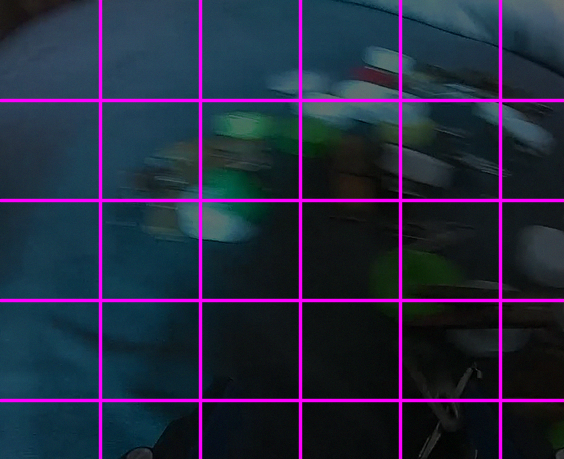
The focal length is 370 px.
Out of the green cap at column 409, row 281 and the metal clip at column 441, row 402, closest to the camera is the metal clip.
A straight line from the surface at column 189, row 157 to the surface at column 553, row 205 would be 22 cm long.
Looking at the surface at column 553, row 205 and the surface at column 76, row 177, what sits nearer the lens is the surface at column 553, row 205.
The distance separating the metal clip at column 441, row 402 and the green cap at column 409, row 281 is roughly 5 cm.
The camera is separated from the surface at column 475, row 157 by 21 cm.
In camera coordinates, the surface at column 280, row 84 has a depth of 27 cm.
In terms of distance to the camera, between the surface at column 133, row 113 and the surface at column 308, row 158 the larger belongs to the surface at column 133, row 113.
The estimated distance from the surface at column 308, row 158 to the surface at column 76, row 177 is 16 cm.
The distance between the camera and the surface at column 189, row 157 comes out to 21 cm.
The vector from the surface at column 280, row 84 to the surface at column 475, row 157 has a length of 15 cm.
